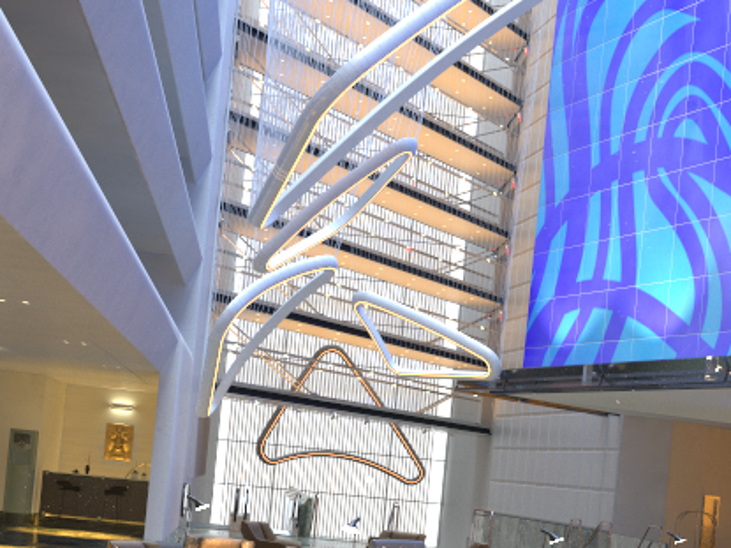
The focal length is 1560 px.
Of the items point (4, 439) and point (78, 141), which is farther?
point (4, 439)

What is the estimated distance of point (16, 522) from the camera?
3351 cm

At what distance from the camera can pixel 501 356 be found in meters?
60.7

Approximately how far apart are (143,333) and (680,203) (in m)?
15.4

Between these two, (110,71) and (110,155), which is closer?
(110,71)

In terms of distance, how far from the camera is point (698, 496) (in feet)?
158

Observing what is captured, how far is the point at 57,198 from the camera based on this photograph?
13.4 m

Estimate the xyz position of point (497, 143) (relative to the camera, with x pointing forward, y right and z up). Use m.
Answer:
(60.72, 5.04, 4.91)

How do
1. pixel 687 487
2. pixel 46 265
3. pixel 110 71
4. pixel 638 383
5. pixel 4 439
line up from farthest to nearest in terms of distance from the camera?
pixel 687 487 > pixel 4 439 > pixel 638 383 > pixel 110 71 > pixel 46 265

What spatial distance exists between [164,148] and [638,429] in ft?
84.4

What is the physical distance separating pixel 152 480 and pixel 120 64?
14861mm

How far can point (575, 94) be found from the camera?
41.6 metres

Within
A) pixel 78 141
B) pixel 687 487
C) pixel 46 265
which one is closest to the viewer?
pixel 46 265

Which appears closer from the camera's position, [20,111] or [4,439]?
[20,111]

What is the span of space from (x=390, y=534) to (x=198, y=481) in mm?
22604

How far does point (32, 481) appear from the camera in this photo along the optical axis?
3807cm

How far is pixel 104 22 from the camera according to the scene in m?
16.6

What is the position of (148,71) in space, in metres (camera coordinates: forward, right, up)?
(20.14, -2.74, 2.53)

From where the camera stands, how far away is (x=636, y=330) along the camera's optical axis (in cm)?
3693

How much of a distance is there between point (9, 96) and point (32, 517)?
27677 millimetres

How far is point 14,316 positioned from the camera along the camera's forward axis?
2120 cm

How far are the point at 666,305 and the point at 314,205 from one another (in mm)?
9713

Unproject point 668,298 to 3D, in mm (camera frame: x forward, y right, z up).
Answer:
(35836, 6907, -581)
